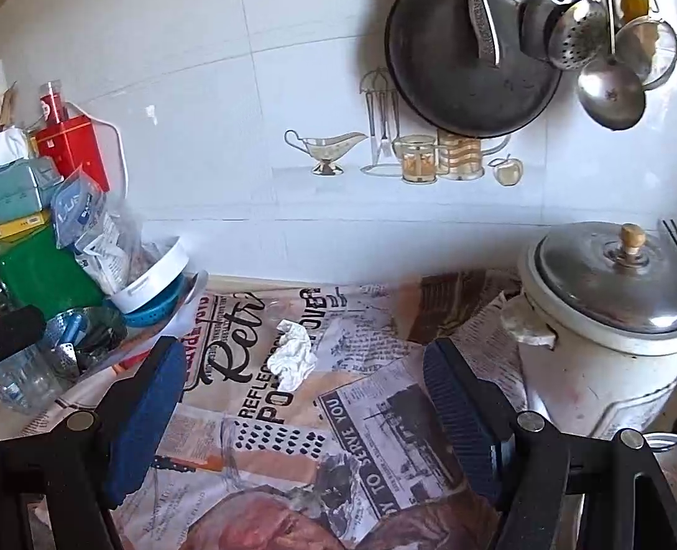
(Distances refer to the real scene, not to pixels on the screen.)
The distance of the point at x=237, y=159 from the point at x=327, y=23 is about twenty-nine centimetres.
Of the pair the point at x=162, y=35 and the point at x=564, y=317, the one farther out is the point at x=162, y=35.
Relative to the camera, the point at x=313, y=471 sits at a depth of forty-two centimetres.
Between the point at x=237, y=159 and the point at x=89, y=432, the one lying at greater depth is the point at x=237, y=159.
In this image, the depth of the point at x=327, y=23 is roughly forty-eight centimetres.
